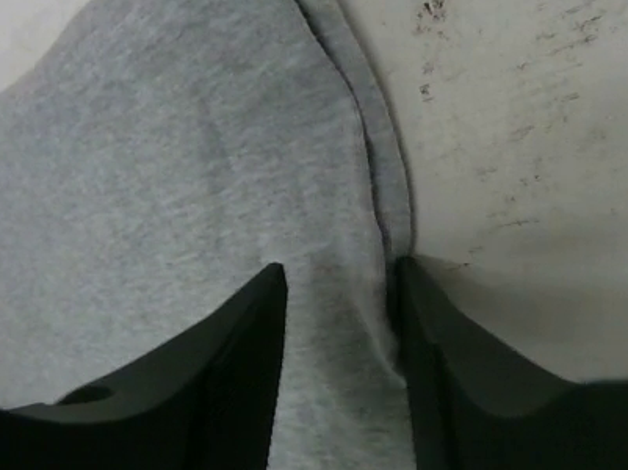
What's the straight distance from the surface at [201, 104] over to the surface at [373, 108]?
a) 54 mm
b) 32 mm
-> a
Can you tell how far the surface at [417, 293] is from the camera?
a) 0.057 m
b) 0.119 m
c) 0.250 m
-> b
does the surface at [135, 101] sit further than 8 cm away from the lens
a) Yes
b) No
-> a
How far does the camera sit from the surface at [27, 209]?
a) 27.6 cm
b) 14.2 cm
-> a
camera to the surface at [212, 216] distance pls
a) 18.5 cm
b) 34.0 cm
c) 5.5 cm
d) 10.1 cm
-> a
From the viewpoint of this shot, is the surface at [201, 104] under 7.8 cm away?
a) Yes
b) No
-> b
